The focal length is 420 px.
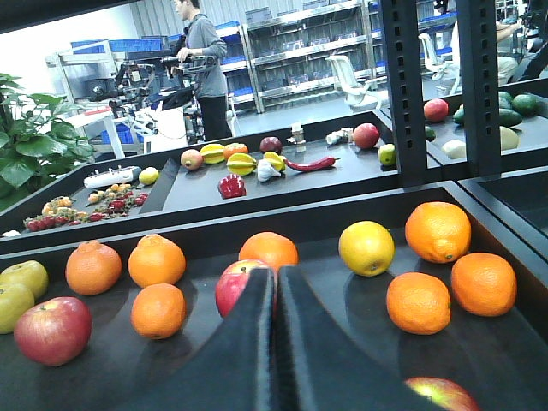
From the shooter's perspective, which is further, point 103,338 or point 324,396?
point 103,338

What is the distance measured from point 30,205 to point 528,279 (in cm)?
137.5

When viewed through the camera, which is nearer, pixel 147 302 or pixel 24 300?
pixel 147 302

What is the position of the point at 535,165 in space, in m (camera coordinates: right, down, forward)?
(0.518, -0.058, 0.846)

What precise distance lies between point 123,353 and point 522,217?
67.6 cm

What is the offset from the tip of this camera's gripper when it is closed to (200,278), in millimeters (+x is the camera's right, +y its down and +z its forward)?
(-130, 125, 669)

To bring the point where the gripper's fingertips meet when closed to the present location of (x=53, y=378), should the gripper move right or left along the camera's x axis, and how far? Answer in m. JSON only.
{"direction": "left", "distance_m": 0.304}

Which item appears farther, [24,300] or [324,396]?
[24,300]

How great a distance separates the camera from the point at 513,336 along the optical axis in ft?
1.621

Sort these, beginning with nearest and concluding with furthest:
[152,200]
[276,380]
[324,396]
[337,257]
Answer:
[324,396] < [276,380] < [337,257] < [152,200]

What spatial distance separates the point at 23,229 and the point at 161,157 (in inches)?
20.86

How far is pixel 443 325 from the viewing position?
50.6 centimetres

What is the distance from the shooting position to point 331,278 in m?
0.695

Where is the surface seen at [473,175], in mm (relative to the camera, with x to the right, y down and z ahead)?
(376, -35, 800)

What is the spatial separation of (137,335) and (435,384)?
1.490 ft

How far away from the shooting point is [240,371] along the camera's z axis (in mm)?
70

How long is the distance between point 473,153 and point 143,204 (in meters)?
0.853

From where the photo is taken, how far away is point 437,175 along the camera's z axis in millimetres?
848

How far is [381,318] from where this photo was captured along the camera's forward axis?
1.886 feet

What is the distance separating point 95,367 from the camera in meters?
0.607

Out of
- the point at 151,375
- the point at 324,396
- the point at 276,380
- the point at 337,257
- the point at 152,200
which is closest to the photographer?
the point at 324,396

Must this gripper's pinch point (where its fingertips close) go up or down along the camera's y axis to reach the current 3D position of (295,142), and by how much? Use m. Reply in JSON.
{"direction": "up", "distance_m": 0.213}

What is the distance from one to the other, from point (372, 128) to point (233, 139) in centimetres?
56.1

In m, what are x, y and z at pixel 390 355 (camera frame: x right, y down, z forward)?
(0.142, 0.191, 0.513)

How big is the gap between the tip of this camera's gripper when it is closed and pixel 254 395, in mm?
58

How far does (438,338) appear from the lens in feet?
1.691

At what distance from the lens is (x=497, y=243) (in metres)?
0.570
